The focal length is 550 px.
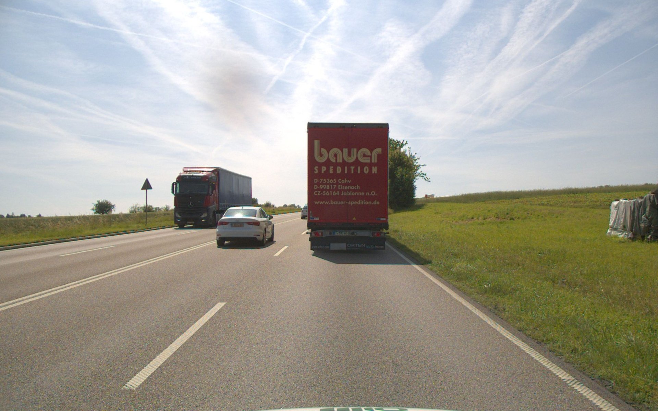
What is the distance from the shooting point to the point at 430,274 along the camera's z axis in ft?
40.0

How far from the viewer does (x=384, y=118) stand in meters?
16.8

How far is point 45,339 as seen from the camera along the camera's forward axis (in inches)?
246

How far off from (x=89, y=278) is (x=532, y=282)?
874 cm

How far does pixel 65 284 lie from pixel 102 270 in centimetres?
226

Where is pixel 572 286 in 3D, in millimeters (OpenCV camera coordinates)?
(4642, 1567, 10798)

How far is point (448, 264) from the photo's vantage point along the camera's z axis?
12.8 meters

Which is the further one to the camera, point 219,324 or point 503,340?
point 219,324

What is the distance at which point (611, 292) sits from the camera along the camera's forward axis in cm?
947

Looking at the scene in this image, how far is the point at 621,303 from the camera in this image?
8.72 metres

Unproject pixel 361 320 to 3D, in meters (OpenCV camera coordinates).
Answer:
(0.35, 1.48, 7.26)

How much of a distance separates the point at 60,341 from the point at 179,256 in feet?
32.4

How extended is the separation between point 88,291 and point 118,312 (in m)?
2.28

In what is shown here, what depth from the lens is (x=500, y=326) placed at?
7037mm

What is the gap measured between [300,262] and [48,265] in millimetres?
6410

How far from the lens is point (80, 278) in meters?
11.3

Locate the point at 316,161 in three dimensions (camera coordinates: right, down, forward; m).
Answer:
(-0.54, -1.19, 16.95)

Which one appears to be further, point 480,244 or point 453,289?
point 480,244

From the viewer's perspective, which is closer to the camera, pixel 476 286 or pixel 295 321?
pixel 295 321

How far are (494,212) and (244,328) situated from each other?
143ft

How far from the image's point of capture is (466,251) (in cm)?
1769

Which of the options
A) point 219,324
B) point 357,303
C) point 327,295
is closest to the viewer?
point 219,324

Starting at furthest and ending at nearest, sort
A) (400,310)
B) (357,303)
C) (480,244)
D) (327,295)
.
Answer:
1. (480,244)
2. (327,295)
3. (357,303)
4. (400,310)
